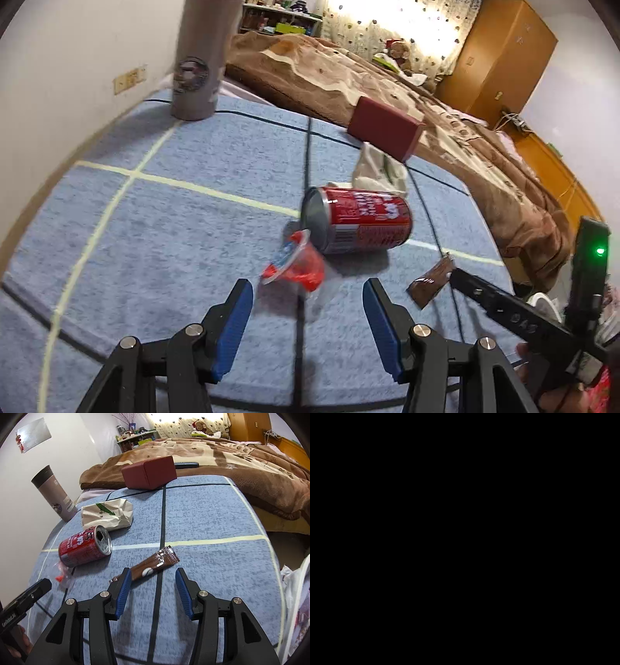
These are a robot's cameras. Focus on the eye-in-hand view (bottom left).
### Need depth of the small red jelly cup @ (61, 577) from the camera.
Around 15.0 cm

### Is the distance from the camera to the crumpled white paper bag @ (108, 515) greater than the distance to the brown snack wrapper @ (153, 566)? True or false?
True

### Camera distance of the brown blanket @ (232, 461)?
Around 41.2 cm

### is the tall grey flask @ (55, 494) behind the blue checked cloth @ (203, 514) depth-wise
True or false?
True

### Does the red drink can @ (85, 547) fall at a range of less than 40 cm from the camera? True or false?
True

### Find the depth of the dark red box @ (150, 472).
Around 22.3 cm

